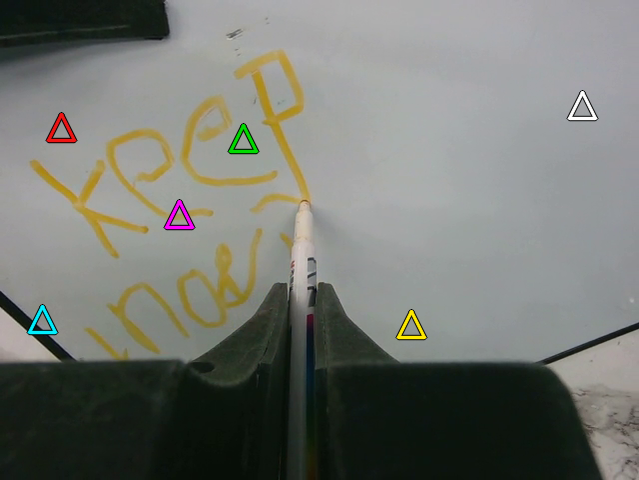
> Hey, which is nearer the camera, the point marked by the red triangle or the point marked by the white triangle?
the point marked by the red triangle
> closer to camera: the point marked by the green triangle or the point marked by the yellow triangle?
the point marked by the green triangle
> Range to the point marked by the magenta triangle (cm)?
~17.5 cm
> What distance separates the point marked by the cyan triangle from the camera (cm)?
~19.2 cm
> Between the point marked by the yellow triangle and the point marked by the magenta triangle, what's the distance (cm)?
~14.3 cm
